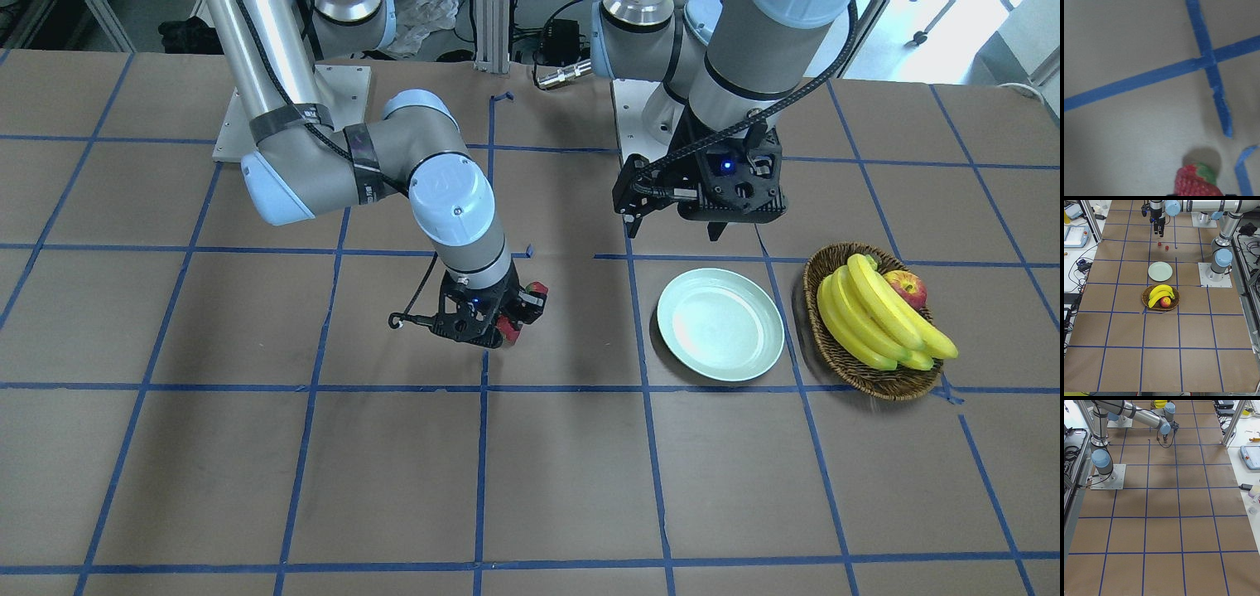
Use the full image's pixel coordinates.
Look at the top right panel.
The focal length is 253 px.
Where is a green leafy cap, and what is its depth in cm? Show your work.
Pixel: (1206, 174)
Edge pixels: (1193, 164), (1215, 179)
Apparent size = √((1215 - 1193)² + (179 - 164)²) = 27 px
Physical size ≈ 2.2 cm
Depth = focal length × physical size / apparent size = 253 × 2.2 / 27 = 20.6 cm
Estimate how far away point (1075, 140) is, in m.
0.23
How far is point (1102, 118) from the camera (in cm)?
21.4
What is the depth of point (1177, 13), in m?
0.18
